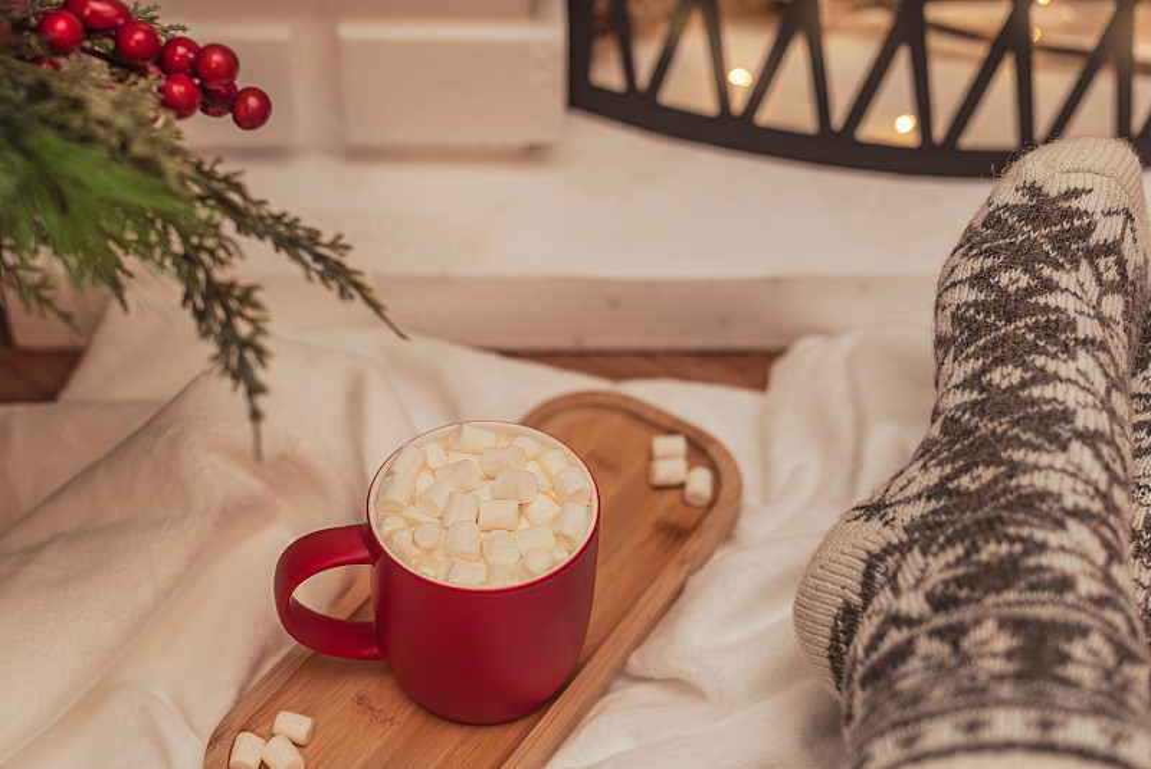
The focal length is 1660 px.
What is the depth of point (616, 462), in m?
0.796
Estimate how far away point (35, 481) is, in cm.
77.6
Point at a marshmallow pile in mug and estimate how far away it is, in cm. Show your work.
Pixel: (482, 506)
Edge pixels: (373, 506), (594, 503)
Span in pixels = √((594 - 373)² + (506 - 503)²) = 221 px
Actual span ≈ 8.3 cm
Depth = focal length × actual span / span in pixels = 1660 × 8.3 / 221 = 62.3 cm
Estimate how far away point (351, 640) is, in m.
0.661
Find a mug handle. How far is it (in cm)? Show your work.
Pixel: (310, 566)
Edge pixels: (315, 532), (334, 655)
Span in pixels = √((334 - 315)² + (655 - 532)²) = 124 px
Actual span ≈ 4.7 cm
Depth = focal length × actual span / span in pixels = 1660 × 4.7 / 124 = 62.9 cm
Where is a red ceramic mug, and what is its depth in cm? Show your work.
Pixel: (451, 618)
Edge pixels: (275, 583), (586, 630)
Span in pixels = √((586 - 275)² + (630 - 583)²) = 315 px
Actual span ≈ 11.8 cm
Depth = focal length × actual span / span in pixels = 1660 × 11.8 / 315 = 62.2 cm
